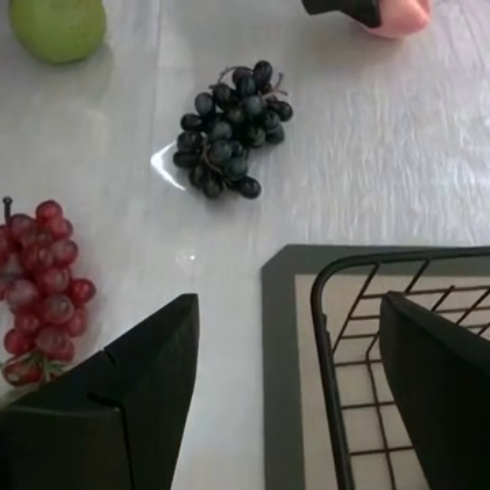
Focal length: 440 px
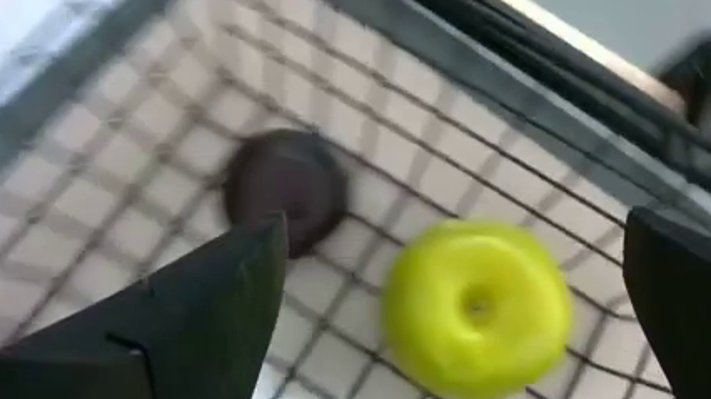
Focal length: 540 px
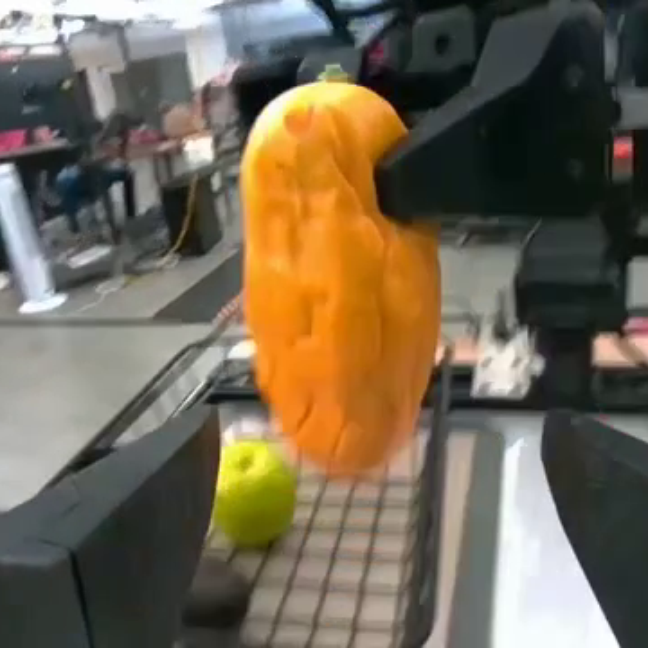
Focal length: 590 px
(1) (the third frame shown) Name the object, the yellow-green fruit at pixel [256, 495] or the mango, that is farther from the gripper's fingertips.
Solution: The yellow-green fruit.
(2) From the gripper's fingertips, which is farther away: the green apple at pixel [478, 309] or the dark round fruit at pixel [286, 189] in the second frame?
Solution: The dark round fruit.
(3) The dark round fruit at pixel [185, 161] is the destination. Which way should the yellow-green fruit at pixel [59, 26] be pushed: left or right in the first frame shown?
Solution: Right.
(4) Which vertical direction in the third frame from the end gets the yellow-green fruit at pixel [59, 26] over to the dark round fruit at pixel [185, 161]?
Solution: Down.
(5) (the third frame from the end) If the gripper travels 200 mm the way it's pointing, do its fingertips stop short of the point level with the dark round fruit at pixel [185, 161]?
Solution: Yep.
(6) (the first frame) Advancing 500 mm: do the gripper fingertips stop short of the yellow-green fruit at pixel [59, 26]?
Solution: Nope.
